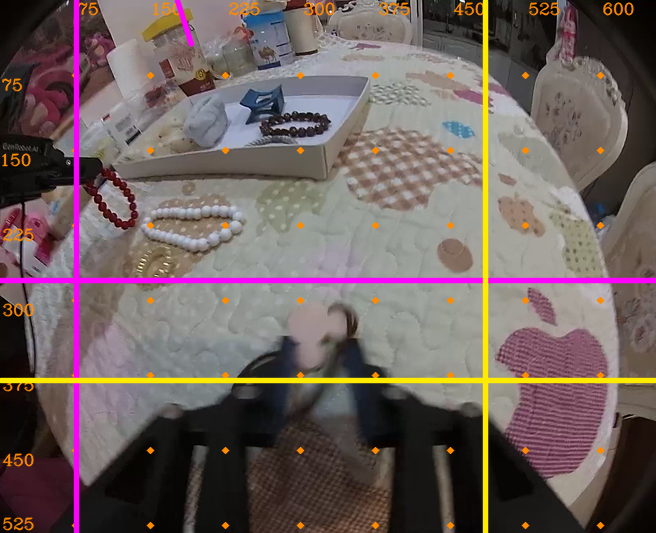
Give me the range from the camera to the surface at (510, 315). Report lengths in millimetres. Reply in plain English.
The surface at (510, 315) sits 121 millimetres from the camera.
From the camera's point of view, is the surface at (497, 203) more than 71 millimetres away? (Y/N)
Y
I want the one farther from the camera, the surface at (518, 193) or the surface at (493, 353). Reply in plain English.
For the surface at (518, 193) versus the surface at (493, 353), the deeper object is the surface at (518, 193).
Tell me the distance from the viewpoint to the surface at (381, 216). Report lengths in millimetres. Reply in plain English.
In this image, the depth of the surface at (381, 216) is roughly 168 millimetres.
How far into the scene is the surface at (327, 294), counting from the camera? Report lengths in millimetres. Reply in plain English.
Seen from the camera, the surface at (327, 294) lies at a depth of 146 millimetres.
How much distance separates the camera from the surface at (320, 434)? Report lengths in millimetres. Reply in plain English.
The distance from the camera to the surface at (320, 434) is 109 millimetres.
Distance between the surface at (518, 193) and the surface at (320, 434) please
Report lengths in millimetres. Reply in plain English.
The distance from the surface at (518, 193) to the surface at (320, 434) is 248 millimetres.
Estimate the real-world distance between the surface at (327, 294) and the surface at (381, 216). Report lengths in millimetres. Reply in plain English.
Between the surface at (327, 294) and the surface at (381, 216), the distance is 69 millimetres.
